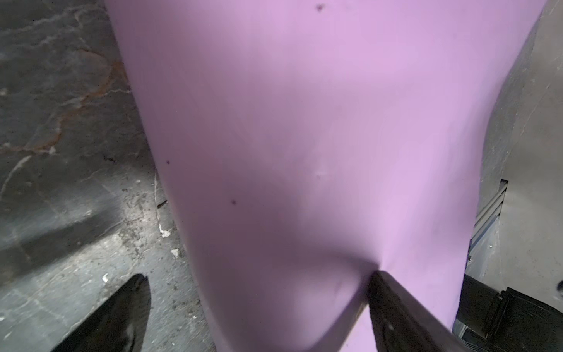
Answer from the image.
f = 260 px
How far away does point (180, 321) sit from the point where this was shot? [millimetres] 147 millimetres
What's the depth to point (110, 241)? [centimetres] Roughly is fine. 11 centimetres
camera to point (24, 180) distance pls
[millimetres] 83 millimetres
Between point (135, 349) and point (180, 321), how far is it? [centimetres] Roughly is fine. 6 centimetres
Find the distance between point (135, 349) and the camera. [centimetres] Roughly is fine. 9 centimetres
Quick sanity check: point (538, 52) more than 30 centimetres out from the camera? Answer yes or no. Yes
